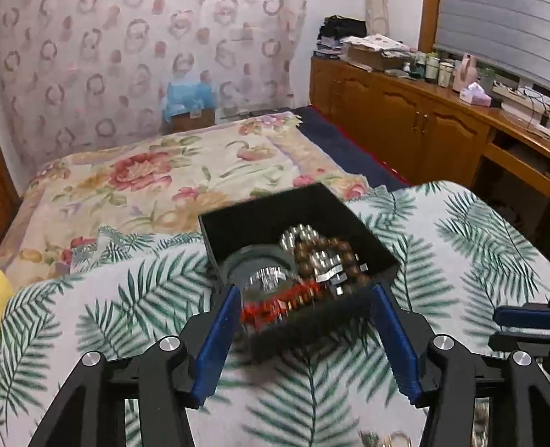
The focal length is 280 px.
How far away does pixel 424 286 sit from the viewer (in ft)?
0.809

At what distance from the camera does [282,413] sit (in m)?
0.168

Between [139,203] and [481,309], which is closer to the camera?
[481,309]

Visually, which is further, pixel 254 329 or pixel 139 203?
pixel 139 203

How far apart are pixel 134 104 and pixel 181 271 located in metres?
1.847

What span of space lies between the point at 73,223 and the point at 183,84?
1.365 metres

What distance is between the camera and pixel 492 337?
0.412 ft

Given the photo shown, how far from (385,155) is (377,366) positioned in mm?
1603

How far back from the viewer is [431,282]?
0.250m

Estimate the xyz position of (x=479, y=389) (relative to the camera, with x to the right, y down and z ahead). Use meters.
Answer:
(0.058, 0.050, 0.056)

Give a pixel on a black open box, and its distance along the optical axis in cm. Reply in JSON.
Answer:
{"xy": [239, 222], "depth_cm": 26.6}

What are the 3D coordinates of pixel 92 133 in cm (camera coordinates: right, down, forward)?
(-129.9, -60.7, 160.3)

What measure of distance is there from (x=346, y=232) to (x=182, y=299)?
16.6cm

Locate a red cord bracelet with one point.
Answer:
(271, 309)

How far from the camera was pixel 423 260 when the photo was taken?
0.891 feet

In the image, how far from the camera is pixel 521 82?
0.984m

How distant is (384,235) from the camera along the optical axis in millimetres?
303

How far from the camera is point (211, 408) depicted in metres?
0.170

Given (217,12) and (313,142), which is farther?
(217,12)

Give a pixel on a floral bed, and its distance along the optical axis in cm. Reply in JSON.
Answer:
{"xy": [147, 180], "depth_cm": 94.6}
